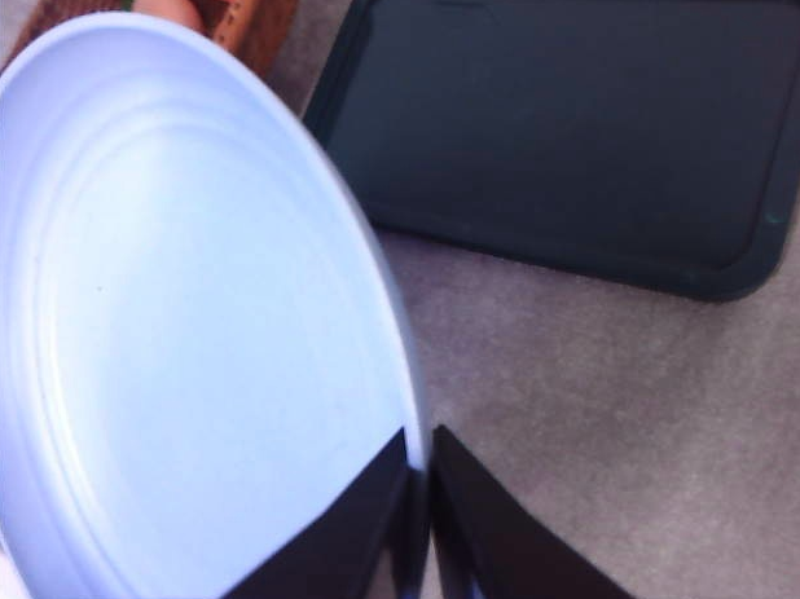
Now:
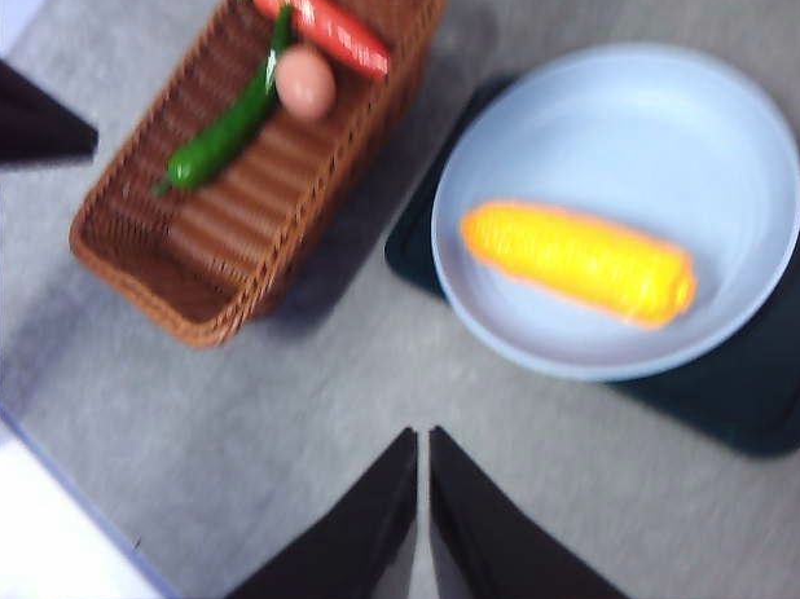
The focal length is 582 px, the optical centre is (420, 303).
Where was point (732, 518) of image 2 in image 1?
[710, 371]
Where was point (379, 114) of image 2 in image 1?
[245, 26]
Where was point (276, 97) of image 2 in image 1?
hidden
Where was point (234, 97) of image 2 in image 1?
hidden
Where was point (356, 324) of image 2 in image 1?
hidden
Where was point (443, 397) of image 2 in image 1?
hidden
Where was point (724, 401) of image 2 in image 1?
[676, 248]
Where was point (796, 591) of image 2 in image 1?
out of view
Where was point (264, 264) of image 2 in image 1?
hidden
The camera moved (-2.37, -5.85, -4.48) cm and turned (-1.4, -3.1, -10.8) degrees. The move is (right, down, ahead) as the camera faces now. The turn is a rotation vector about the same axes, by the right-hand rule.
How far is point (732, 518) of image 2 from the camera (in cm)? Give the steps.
In image 1: (710, 371)
Lens distortion: small
With the camera's turn undone = (710, 371) rotated by (1.4, 3.1, 10.8) degrees = (732, 416)
Shift in y = 416 - 518 = -102 px
Pixels from centre = 416 - 303 = 113 px
Depth = (focal length * move down - pixels from centre * move ahead) / shift = (582 * (-5.85) - 113 * (-4.48)) / (-102) = (-3404.7 - (-506.24)) / (-102) = -2898.46 / (-102) = 28.4 cm
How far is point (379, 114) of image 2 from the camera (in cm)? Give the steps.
In image 1: (245, 26)
Lens distortion: small
With the camera's turn undone = (245, 26) rotated by (1.4, 3.1, 10.8) degrees = (333, -13)
Shift in y = -13 - 114 = -127 px
Pixels from centre = -13 - 303 = -316 px
Depth = (focal length * move down - pixels from centre * move ahead) / shift = (582 * (-5.85) - (-316) * (-4.48)) / (-127) = (-3404.7 - 1415.68) / (-127) = -4820.38 / (-127) = 38.0 cm
